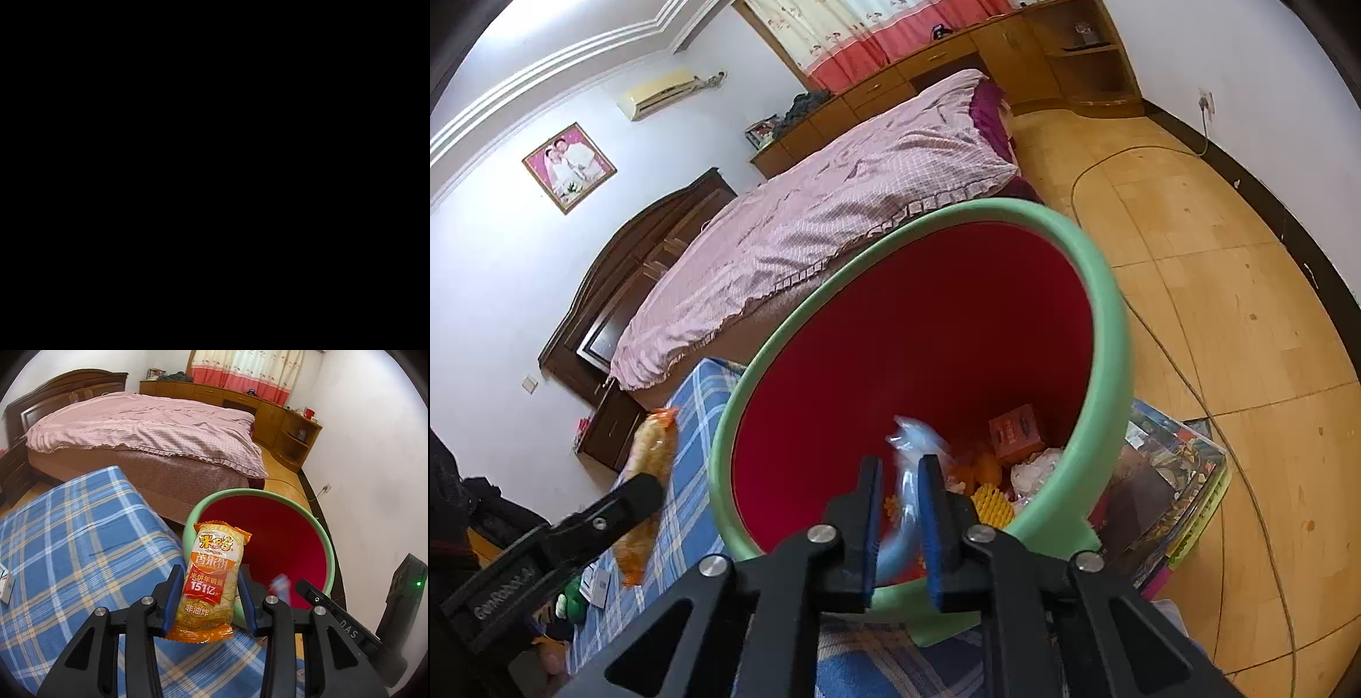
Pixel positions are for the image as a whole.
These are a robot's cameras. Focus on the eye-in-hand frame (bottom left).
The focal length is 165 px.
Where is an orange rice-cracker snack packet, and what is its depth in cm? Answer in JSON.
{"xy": [211, 581], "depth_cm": 10.6}
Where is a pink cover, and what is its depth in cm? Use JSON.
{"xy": [149, 430], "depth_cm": 61.4}
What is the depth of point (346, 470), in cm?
100.1
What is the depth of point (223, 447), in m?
0.580
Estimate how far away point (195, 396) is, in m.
2.166
